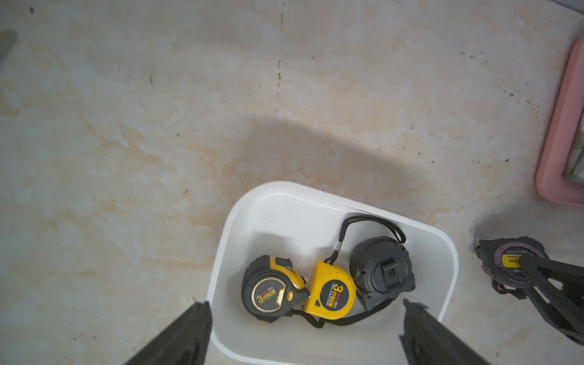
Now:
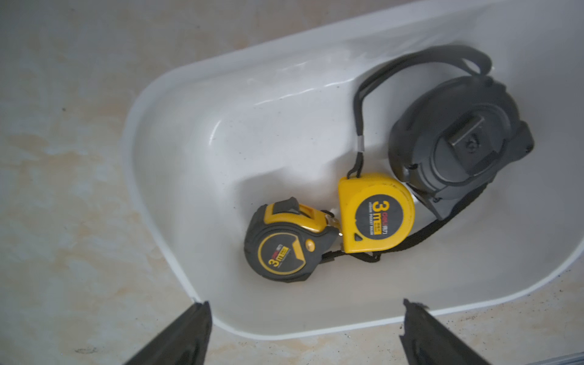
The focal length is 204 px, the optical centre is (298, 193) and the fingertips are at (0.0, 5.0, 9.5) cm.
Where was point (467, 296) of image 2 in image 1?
out of view
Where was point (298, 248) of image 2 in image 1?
[281, 294]
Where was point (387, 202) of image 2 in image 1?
[342, 287]
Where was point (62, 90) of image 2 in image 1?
[185, 125]
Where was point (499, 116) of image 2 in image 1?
[404, 266]
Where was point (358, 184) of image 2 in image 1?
[330, 268]
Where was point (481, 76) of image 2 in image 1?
[400, 243]
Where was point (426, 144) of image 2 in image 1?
[372, 263]
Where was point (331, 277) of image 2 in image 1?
[287, 329]
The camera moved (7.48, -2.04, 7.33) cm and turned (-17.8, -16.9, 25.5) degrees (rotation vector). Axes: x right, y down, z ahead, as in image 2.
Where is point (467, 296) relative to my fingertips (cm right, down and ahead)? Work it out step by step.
Same point in image 1: out of view, so can't triangulate
Estimated depth ≈ 15.0 cm
Right of the camera ≈ 12.4 cm
Down from the camera ≈ 7.1 cm
Offset = (right, down, depth) - fingertips = (12.4, 7.1, 15.0) - (0.0, 5.0, 9.5) = (12.4, 2.1, 5.5) cm
Is that point where the fingertips would close? no
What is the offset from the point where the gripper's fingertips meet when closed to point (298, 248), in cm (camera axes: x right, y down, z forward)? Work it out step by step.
Same point in image 1: (281, 294)
Lens distortion: small
With the camera's turn undone = (281, 294) rotated by (17.8, 16.9, -25.5) degrees = (369, 213)
Parallax in x = 369 - 298 = 71 px
Pixels from centre = 369 - 298 = 71 px
Depth = (focal length × move right - pixels from centre × move ahead) / parallax = (204 × 7.48 - 71 × 7.33) / 71 = (1525.92 - 520.43) / 71 = 1005.49 / 71 = 14.2 cm
Right of the camera ≈ 0.0 cm
Down from the camera ≈ 3.5 cm
Offset = (right, down, depth) - fingertips = (0.0, 3.5, 14.2) - (0.0, 5.0, 9.5) = (0.0, -1.5, 4.7) cm
Is that point where the fingertips would close? no
